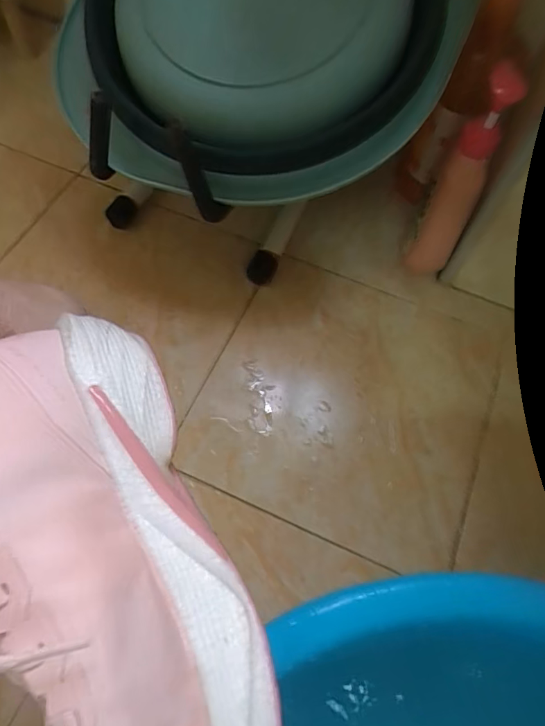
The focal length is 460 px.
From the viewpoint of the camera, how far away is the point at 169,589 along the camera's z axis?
17.1cm

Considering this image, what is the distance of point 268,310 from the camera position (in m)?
0.558

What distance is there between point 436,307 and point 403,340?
6.9 cm

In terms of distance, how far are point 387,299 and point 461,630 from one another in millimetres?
385

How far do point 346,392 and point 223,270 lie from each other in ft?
0.708

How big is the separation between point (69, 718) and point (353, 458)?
0.372 metres

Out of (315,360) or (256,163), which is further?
(315,360)

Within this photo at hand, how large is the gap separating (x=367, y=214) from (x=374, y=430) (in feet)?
0.944

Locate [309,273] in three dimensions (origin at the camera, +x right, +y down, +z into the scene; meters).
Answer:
(0.047, -0.114, 0.587)

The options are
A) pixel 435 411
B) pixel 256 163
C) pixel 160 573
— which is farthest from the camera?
pixel 435 411

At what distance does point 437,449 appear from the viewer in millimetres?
492

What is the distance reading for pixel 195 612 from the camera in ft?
0.547

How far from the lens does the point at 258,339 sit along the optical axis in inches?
21.21

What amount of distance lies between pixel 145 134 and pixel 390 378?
1.161 ft

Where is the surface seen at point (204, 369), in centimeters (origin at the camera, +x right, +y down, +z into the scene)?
(-7.6, 0.7, 51.9)

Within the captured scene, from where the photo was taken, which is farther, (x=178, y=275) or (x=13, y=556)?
(x=178, y=275)

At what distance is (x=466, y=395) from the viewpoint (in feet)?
1.708

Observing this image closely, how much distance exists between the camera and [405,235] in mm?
586

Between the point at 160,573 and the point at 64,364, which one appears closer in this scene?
the point at 160,573

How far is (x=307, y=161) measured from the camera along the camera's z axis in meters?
0.417

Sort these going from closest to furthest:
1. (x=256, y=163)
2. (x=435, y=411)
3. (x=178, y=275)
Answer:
(x=256, y=163), (x=435, y=411), (x=178, y=275)

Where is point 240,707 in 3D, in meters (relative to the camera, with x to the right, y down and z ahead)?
(-0.010, 0.111, 0.150)

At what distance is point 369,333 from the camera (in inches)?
21.51
